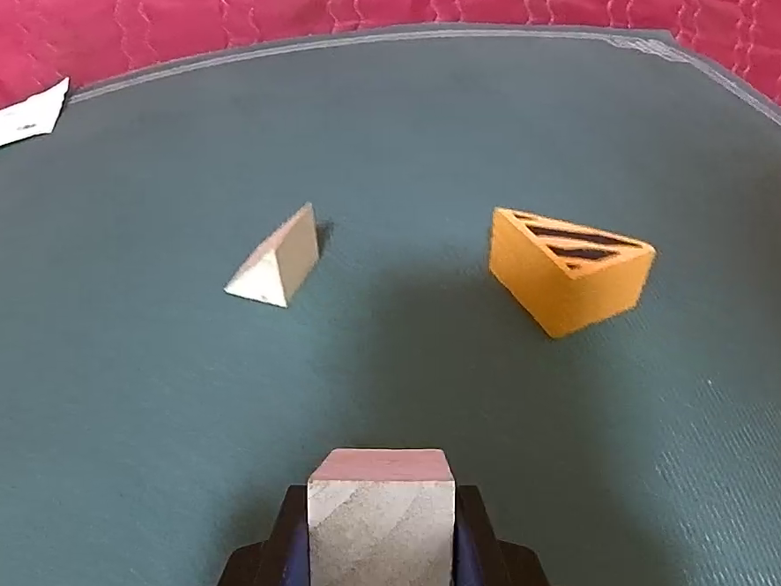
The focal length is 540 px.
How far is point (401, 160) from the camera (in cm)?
27.1
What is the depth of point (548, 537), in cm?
13.7
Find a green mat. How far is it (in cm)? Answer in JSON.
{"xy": [33, 446], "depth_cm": 16.0}
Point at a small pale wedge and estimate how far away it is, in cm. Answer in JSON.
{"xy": [277, 266], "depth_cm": 18.4}
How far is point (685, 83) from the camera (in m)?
0.376
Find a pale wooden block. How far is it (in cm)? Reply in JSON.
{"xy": [383, 556], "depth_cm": 10.4}
